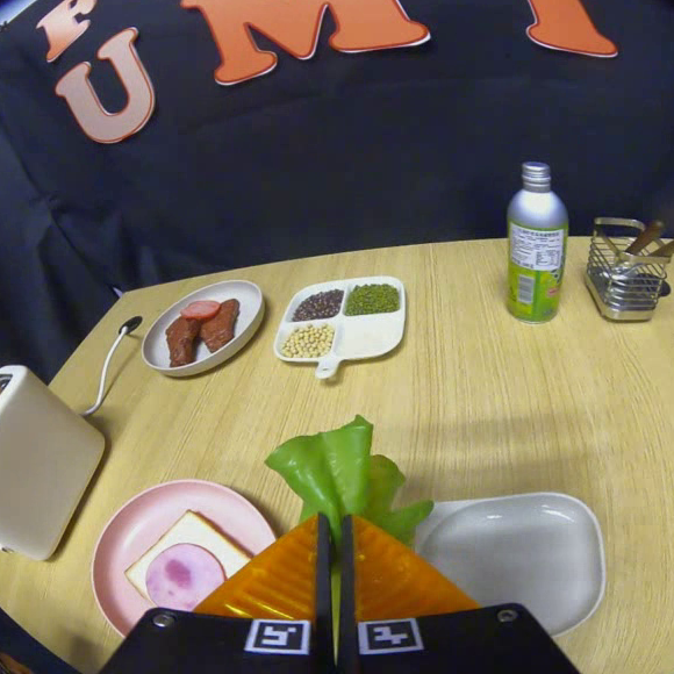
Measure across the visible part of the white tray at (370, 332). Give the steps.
Actual span ≈ 16.2 cm
Edge pixels: (276, 336), (405, 320)
Span in pixels = √((405 − 276)² + (336 − 320)²) = 130 px
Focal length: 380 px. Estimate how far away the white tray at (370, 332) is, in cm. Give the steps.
Depth = focal length × actual span ÷ span in pixels = 380 × 16.2 ÷ 130 = 47.4 cm
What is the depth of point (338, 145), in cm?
53.9
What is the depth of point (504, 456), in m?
0.285
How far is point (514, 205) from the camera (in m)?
0.309
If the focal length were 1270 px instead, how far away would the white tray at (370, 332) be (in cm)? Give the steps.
Depth = focal length × actual span ÷ span in pixels = 1270 × 16.2 ÷ 130 = 158.3 cm
